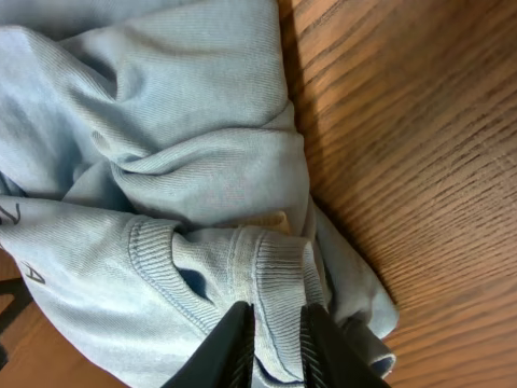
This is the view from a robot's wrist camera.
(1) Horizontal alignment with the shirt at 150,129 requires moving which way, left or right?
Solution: left
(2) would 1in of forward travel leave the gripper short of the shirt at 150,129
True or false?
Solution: true
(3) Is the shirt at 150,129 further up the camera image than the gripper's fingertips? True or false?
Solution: true
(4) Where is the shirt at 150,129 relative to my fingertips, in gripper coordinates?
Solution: left 1.9in, then up 1.5in, then forward 2.4in
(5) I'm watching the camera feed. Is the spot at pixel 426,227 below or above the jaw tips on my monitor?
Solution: above
